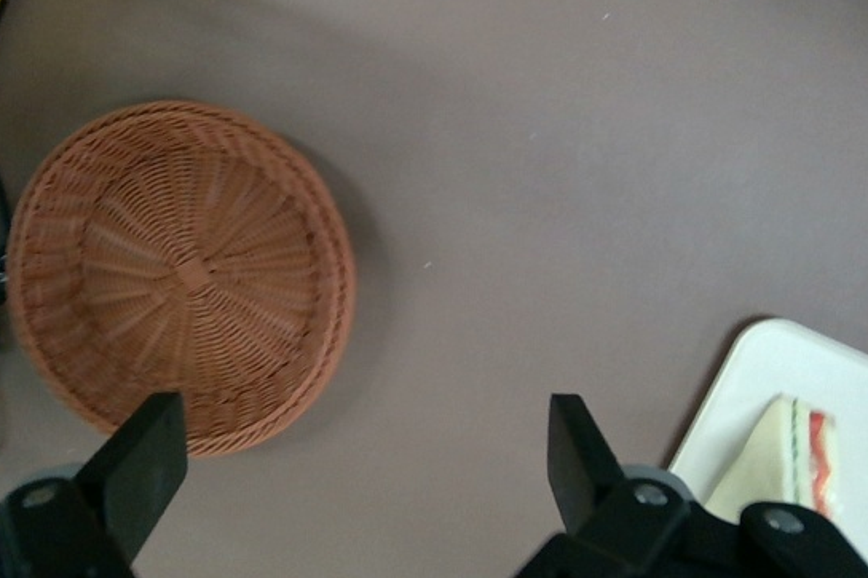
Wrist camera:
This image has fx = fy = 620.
| gripper advance to level with the basket @ (184, 270) | 14.5 inches |
| L/R of the basket @ (184, 270) w.r.t. gripper | left |
